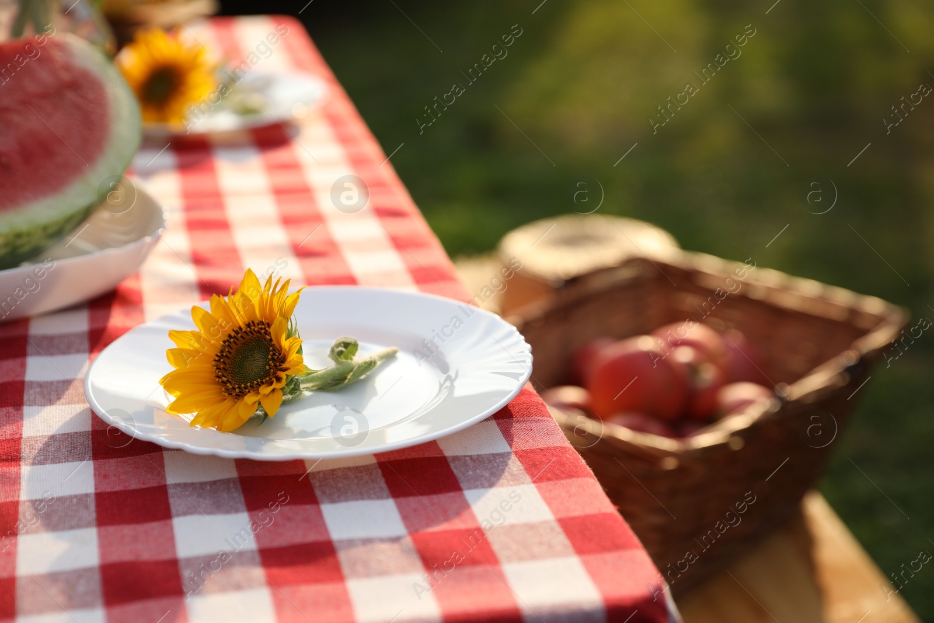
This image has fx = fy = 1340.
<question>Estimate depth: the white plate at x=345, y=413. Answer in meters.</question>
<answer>Approx. 0.631 meters.</answer>
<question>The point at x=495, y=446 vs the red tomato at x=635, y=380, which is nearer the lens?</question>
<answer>The point at x=495, y=446.</answer>
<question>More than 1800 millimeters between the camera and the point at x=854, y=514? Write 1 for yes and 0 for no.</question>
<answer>0</answer>
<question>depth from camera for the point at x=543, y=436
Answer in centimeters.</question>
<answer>Approx. 62.9 centimeters.</answer>
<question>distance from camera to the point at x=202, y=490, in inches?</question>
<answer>Approx. 23.1 inches.</answer>
